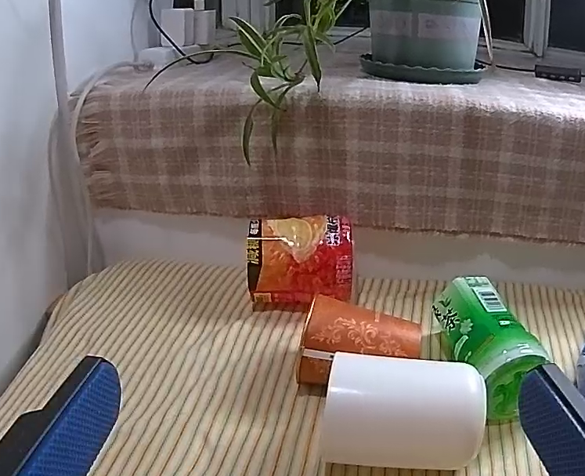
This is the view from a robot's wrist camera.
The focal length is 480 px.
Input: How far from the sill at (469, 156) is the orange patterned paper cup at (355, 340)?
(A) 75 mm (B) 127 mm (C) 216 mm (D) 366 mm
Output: (C) 216 mm
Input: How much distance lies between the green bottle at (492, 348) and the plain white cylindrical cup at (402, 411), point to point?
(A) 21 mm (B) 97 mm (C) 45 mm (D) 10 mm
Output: (B) 97 mm
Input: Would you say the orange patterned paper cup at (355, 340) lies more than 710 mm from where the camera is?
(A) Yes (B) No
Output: (B) No
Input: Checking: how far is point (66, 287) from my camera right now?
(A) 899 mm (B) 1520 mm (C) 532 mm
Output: (C) 532 mm
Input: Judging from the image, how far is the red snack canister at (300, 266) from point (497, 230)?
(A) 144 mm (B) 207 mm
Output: (B) 207 mm
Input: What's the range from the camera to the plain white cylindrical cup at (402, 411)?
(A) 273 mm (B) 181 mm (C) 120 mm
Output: (A) 273 mm
